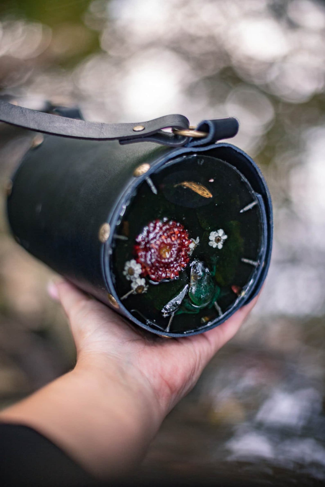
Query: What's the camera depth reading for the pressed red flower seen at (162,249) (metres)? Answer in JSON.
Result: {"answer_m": 0.386}
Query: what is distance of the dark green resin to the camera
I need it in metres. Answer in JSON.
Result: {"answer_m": 0.403}
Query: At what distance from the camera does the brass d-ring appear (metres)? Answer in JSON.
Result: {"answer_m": 0.368}
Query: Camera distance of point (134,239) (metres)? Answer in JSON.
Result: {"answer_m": 0.381}
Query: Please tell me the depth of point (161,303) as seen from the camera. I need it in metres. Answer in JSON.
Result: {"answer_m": 0.394}
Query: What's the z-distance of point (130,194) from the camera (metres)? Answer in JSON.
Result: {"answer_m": 0.366}
